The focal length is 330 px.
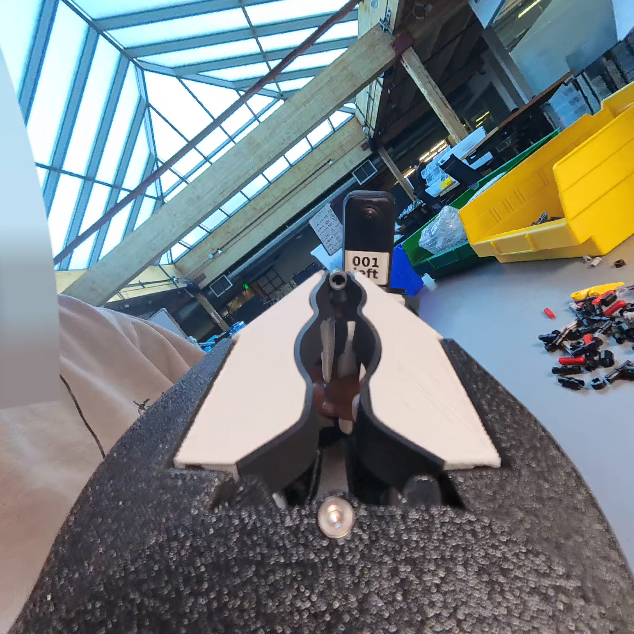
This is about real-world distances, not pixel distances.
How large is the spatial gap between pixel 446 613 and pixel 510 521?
0.02 meters

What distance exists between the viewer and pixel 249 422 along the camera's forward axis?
0.238 ft

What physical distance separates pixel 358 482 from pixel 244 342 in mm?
209

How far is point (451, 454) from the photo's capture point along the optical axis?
0.210 feet

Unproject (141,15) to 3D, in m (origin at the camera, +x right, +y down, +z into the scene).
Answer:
(-2.336, -4.089, 4.487)

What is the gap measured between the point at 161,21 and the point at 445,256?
6.17 m

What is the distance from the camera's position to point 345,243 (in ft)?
0.94

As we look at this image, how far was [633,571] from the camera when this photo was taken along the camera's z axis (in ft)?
0.37

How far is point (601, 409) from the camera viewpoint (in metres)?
0.17

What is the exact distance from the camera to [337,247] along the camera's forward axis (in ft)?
7.90

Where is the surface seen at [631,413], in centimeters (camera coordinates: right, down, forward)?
(15.9, 4.8, 15.7)

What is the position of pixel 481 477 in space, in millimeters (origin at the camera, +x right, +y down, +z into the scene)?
(31, 29, 60)

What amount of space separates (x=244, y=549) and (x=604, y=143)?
396mm

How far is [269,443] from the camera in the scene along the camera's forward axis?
0.224 feet

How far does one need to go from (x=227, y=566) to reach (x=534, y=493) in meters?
0.05

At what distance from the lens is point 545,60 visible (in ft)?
14.47

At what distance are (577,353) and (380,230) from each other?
16.8 cm

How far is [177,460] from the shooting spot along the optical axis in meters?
0.07
